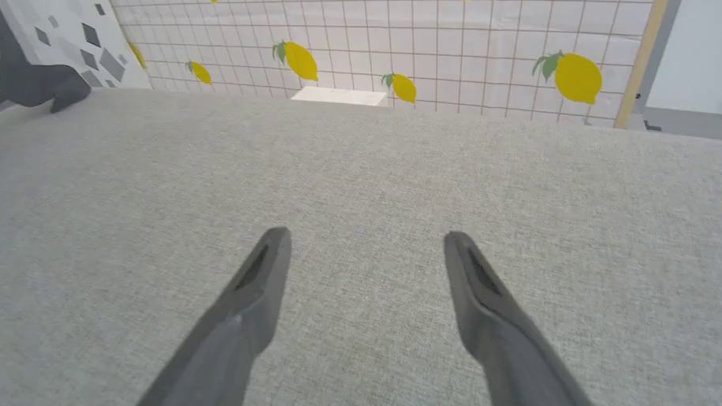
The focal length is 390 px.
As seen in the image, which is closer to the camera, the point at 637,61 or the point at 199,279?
the point at 199,279

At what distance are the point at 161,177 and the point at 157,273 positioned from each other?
0.101 metres

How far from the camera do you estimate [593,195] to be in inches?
8.81

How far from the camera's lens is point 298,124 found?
0.329 m

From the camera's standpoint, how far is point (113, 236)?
0.229m

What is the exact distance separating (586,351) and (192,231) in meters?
0.205

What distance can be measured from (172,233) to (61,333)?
0.072 metres

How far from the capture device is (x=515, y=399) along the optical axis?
0.072 meters

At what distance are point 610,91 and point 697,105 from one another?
29.3cm

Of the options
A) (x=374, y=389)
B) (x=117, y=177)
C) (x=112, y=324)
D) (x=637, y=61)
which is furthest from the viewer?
(x=637, y=61)

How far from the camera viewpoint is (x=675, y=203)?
0.215 metres

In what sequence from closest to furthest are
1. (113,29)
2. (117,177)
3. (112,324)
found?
(112,324)
(117,177)
(113,29)

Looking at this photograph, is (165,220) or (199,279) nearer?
(199,279)

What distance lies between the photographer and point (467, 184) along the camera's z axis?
0.787 ft

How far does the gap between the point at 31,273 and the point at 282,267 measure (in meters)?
0.202

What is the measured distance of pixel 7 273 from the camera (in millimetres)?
214

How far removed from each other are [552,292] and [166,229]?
21.0 cm

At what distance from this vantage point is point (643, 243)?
192mm

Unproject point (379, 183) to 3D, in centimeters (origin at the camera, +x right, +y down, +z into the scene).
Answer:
(1.2, -1.2, 24.7)

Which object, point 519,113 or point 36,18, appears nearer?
point 519,113

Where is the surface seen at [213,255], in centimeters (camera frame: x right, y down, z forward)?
(-7.9, 2.8, 20.8)

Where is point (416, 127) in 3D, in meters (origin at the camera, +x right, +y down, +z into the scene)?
(0.045, -0.061, 0.313)

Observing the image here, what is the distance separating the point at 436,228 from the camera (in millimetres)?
209
